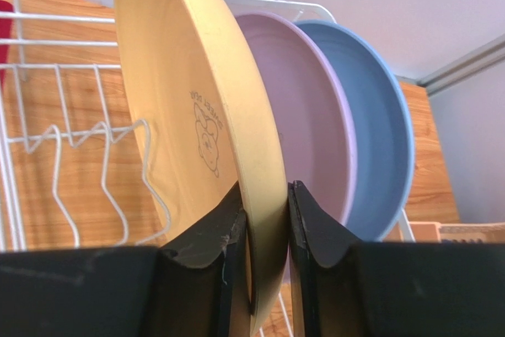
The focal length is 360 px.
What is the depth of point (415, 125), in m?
0.593
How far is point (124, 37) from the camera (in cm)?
22.2
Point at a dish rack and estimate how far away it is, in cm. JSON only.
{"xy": [9, 144], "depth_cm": 27.8}
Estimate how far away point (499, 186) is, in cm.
57.7
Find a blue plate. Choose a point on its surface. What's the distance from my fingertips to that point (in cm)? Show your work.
Where the fingertips would meet: pixel (269, 186), depth ≈ 14.9 cm
Blue plate: pixel (367, 79), depth ≈ 25.0 cm
Forward = object depth − fingertip depth = 25.0 − 14.9 = 10.1 cm
Right of the fingertips ≈ 6.8 cm
Down from the fingertips ≈ -6.3 cm
Distance = √(forward² + right² + down²) = √(10.1² + 6.8² + (-6.3)²) = 13.7 cm
